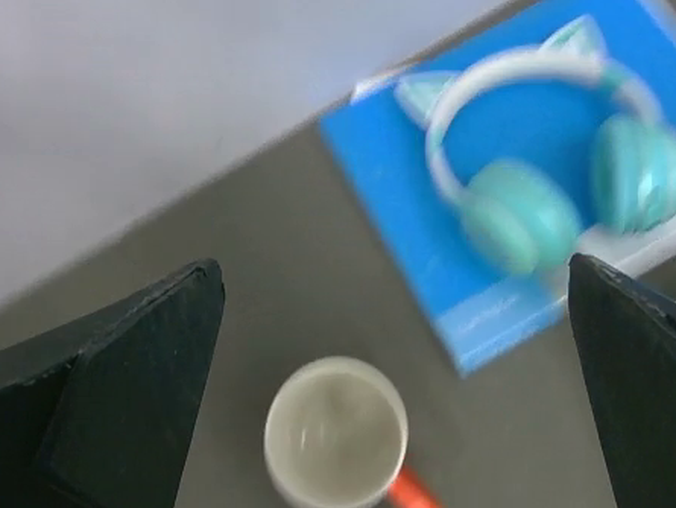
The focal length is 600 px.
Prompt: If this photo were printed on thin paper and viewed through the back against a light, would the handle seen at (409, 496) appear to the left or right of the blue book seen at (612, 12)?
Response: right

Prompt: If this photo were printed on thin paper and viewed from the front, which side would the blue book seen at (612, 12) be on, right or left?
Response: right

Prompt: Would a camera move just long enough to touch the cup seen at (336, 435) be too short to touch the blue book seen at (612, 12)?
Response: yes

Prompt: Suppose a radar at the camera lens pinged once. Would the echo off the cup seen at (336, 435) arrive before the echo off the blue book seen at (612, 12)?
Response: yes

